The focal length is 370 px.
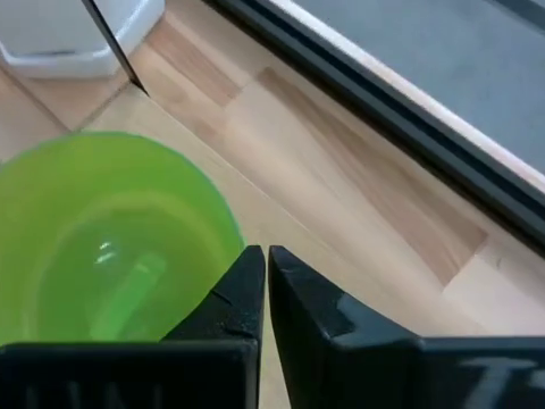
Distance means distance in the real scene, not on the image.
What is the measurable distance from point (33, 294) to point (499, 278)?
23.8 centimetres

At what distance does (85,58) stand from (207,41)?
0.081m

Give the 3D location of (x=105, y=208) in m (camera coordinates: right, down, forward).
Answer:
(-0.082, 0.002, 0.174)

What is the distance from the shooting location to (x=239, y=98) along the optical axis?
0.238 meters

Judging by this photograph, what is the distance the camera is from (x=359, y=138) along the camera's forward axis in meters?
0.230

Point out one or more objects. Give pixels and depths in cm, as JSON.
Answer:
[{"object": "matt light-wood shelf", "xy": [330, 216], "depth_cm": 21.7}, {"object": "small round green bowl", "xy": [69, 250], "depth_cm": 17.1}]

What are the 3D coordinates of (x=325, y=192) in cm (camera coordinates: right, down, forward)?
(3.0, -0.7, 22.1)

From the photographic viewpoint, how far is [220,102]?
238 mm

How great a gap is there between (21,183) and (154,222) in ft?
0.202

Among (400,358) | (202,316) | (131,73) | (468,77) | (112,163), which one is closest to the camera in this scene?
(400,358)

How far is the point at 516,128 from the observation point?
110.8cm

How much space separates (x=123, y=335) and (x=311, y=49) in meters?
0.199

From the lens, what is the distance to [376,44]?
3.936ft

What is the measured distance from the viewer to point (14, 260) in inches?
6.16

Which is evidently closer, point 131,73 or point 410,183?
point 131,73

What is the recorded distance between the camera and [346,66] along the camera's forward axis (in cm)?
23.0

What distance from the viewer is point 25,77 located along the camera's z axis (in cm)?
24.8

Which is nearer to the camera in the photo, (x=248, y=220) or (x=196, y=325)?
(x=196, y=325)
